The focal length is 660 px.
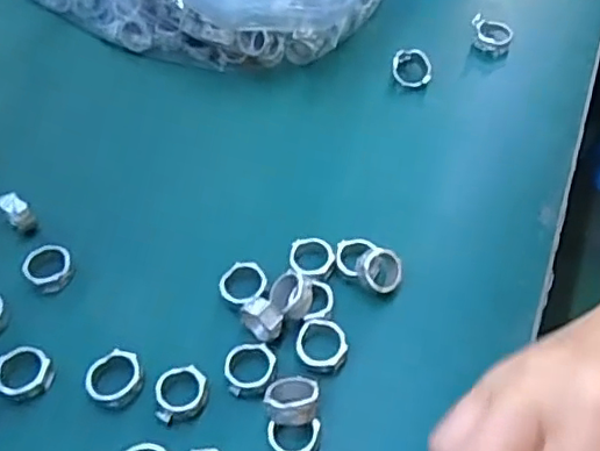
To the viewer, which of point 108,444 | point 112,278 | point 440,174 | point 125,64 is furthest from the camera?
point 125,64

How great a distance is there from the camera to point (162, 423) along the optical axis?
28.4cm

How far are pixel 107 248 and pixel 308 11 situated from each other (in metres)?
0.18

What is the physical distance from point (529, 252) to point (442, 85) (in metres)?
0.13

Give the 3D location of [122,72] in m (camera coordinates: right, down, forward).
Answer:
(-0.112, -0.098, 0.424)

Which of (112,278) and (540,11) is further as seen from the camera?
(540,11)

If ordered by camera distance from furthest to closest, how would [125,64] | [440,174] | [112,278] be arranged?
[125,64]
[440,174]
[112,278]

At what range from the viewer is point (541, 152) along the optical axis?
14.60 inches

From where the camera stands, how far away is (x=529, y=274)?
12.75 inches

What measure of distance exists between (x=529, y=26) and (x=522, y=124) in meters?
0.10

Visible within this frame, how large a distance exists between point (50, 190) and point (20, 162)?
3.0cm

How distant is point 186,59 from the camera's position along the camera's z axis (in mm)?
425

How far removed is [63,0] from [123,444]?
31.2 cm

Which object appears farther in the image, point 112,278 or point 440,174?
point 440,174

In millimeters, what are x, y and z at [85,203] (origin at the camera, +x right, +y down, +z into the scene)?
(-115, -13, 367)

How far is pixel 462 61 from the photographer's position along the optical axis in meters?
0.42

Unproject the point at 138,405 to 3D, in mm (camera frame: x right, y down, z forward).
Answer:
(-66, 74, 290)

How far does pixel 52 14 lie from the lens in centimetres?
45.9

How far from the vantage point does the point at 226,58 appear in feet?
1.38

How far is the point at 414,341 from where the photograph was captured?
0.995 ft

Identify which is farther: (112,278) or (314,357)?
(112,278)

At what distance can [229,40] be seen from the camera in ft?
1.29

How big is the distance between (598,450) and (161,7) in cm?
35.0
